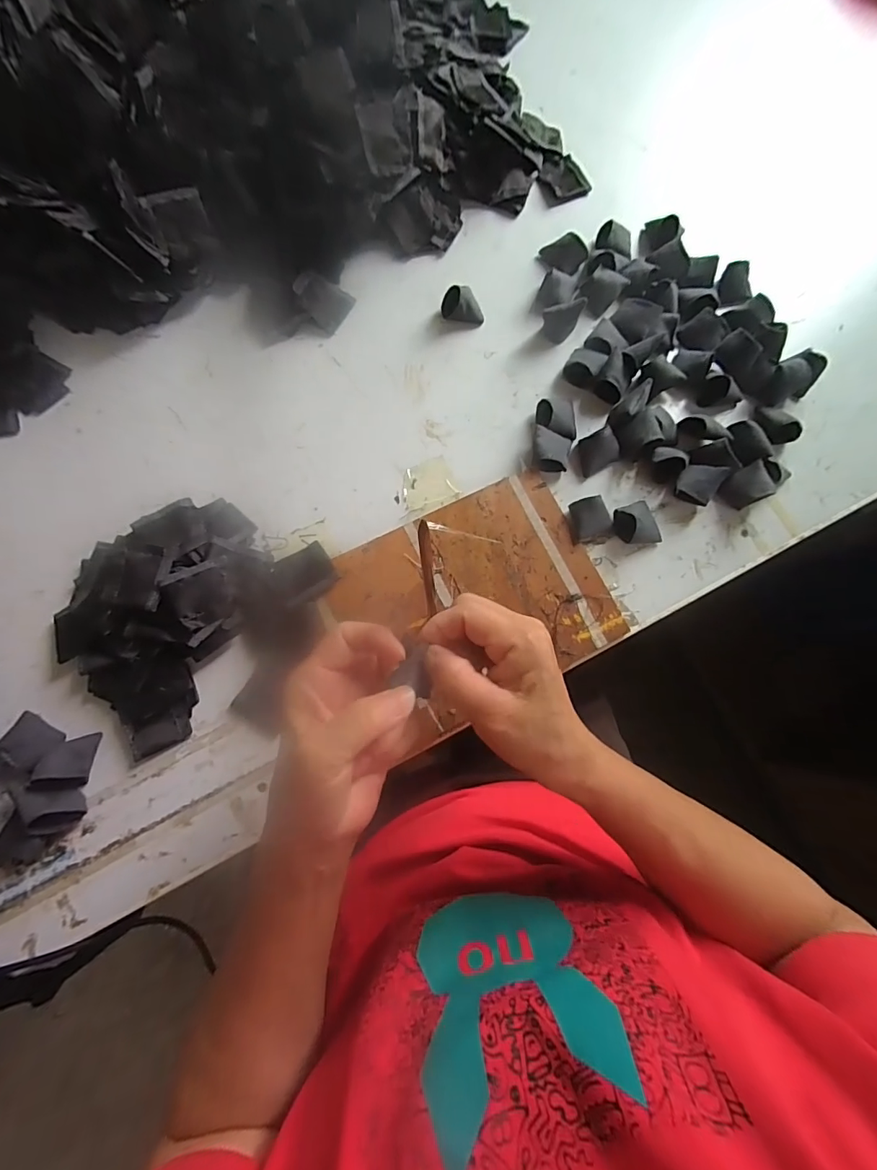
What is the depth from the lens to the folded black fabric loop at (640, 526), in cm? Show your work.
Edges: (612, 527), (658, 527)
True size across the line of sight ≈ 4.3 cm
Size in the image = 658 − 612 = 46 px
Focal length ≈ 460 px
Distance from the camera = focal length × true size ÷ size in the image = 460 × 4.3 ÷ 46 = 43.0 cm
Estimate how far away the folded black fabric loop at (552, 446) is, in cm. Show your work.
Edges: (544, 427), (544, 472)
True size across the line of sight ≈ 4.3 cm
Size in the image = 472 − 427 = 45 px
Distance from the camera = focal length × true size ÷ size in the image = 460 × 4.3 ÷ 45 = 44.0 cm
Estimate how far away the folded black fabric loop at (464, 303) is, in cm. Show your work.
Edges: (440, 312), (482, 312)
True size across the line of sight ≈ 4.3 cm
Size in the image = 482 − 440 = 42 px
Distance from the camera = focal length × true size ÷ size in the image = 460 × 4.3 ÷ 42 = 47.1 cm
